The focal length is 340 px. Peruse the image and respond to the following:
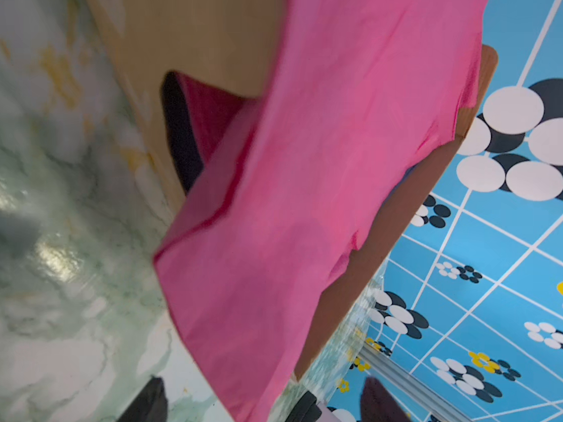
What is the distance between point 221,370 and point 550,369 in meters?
0.73

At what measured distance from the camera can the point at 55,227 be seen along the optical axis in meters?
0.09

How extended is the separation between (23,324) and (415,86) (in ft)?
0.53

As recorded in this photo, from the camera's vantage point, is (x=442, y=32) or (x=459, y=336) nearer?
(x=442, y=32)

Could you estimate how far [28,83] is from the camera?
0.07 m

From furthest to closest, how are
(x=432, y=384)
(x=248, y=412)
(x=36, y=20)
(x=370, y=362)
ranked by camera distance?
(x=370, y=362) → (x=432, y=384) → (x=248, y=412) → (x=36, y=20)

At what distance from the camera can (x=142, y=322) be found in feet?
0.47

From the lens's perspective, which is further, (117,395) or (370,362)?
(370,362)

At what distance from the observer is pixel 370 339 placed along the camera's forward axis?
38.21 inches

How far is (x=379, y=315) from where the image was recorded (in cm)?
85.6

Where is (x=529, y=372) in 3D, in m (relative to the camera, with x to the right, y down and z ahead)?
(0.440, 0.269, 0.645)

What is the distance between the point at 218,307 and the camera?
87mm

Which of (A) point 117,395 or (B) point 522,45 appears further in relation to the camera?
(B) point 522,45

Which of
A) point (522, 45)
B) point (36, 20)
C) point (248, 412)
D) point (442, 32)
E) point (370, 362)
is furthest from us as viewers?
point (370, 362)

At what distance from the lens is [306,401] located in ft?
1.76

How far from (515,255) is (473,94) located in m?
0.37

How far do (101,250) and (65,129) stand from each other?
0.135 ft

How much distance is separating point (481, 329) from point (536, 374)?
109mm

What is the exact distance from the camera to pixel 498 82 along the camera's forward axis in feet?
1.23

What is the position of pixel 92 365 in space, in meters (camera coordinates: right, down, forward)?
(-0.074, 0.056, 0.131)

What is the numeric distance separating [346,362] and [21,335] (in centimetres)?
83.3

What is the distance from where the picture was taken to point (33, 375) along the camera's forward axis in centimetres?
11.0

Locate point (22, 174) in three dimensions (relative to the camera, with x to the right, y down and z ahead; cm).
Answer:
(-6.4, -0.9, 8.0)
